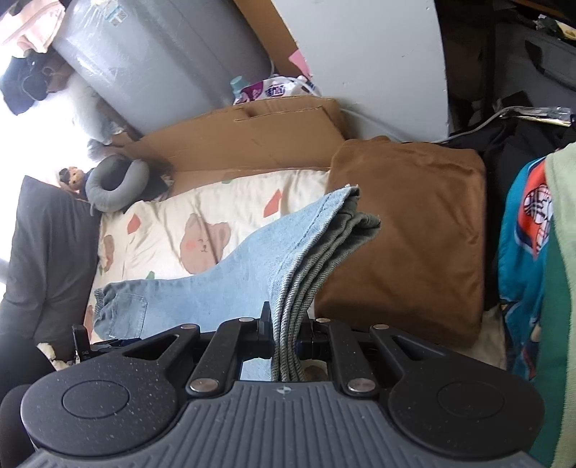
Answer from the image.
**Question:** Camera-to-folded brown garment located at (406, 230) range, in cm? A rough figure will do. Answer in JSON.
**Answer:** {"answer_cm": 36}

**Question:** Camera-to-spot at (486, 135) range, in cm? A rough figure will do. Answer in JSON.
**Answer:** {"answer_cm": 36}

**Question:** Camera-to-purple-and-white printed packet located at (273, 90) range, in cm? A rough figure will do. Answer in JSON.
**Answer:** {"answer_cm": 54}

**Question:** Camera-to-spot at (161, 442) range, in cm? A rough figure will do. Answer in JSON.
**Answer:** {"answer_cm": 3}

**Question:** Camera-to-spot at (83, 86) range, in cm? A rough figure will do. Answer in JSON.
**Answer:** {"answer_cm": 62}

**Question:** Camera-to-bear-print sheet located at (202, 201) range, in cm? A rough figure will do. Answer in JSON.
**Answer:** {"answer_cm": 78}

